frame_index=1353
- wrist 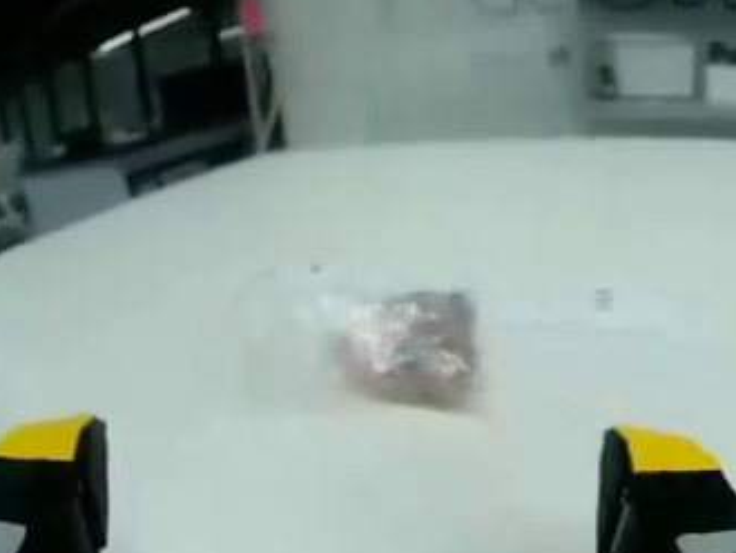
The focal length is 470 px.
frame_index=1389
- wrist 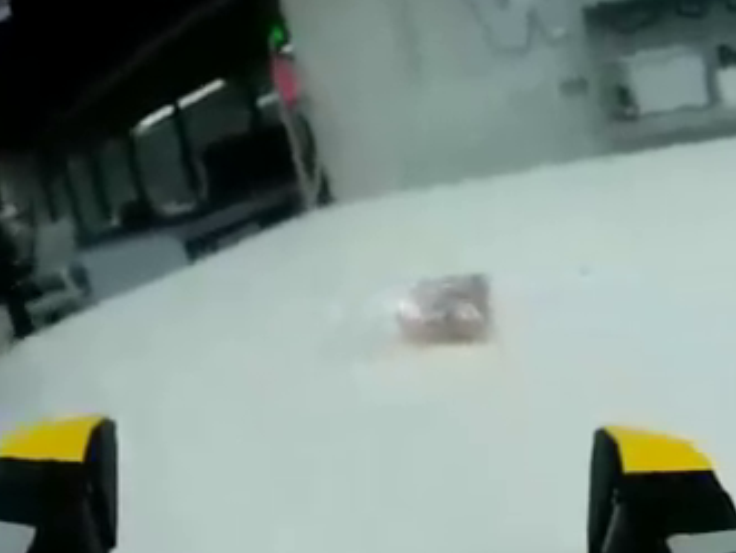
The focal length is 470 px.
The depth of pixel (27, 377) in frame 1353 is 24.5 centimeters.
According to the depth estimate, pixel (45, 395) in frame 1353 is 22.7 centimeters from the camera.
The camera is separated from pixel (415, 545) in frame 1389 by 15.5 centimeters.
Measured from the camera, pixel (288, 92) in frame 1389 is 287.1 centimeters away.
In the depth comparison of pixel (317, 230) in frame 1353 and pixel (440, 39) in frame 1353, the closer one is pixel (317, 230) in frame 1353.
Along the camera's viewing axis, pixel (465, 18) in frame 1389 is 261.6 centimeters out.
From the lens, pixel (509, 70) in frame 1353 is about 249.6 centimeters away.
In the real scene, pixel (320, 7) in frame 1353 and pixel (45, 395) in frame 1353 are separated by 281.7 centimeters, point to point.
